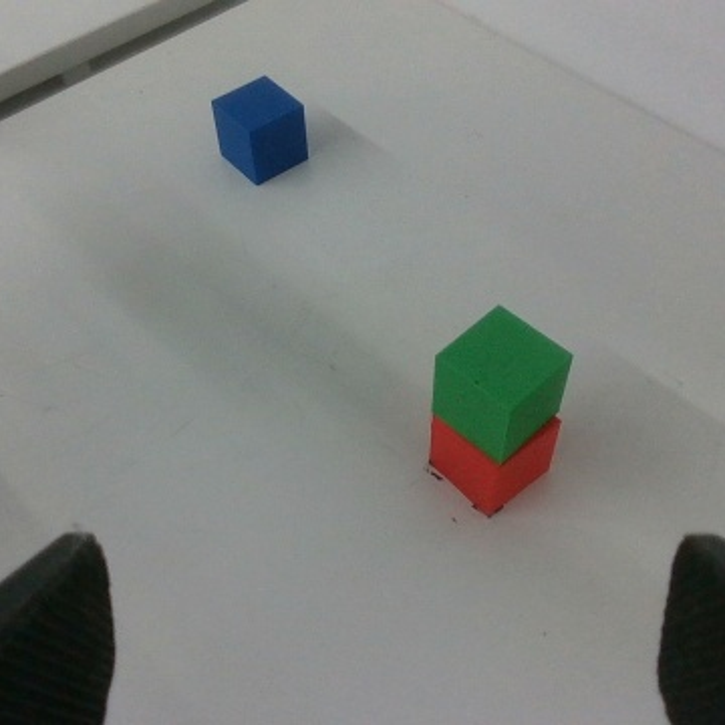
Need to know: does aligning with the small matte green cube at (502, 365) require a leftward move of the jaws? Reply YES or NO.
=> NO
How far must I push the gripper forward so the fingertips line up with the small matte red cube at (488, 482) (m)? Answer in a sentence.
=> Depth-wise, along the approach, the small matte red cube at (488, 482) lies in front of the fingers by 0.339 metres.
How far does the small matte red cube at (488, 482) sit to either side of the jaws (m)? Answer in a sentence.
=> The side-to-side move that centers the gripper on the small matte red cube at (488, 482) is 0.072 metres to the right.
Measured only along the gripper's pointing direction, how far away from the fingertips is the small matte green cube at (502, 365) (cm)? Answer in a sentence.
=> The small matte green cube at (502, 365) lies ahead of the gripper tips, along the gripper axis, by 31.8 centimetres.
